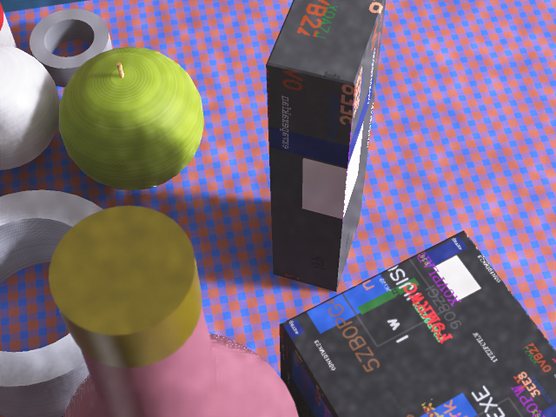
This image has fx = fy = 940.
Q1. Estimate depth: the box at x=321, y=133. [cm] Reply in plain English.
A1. The box at x=321, y=133 is at a depth of 40.4 cm.

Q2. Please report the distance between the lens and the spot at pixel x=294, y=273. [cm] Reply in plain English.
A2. Looking through the camera, the spot at pixel x=294, y=273 is about 52.1 cm away.

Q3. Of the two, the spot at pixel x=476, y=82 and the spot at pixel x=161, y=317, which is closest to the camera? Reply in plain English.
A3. Between the spot at pixel x=476, y=82 and the spot at pixel x=161, y=317, the one more in the foreground is the spot at pixel x=161, y=317.

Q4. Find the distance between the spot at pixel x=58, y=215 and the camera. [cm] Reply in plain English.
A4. By my estimate, the spot at pixel x=58, y=215 is 49.7 cm from the camera.

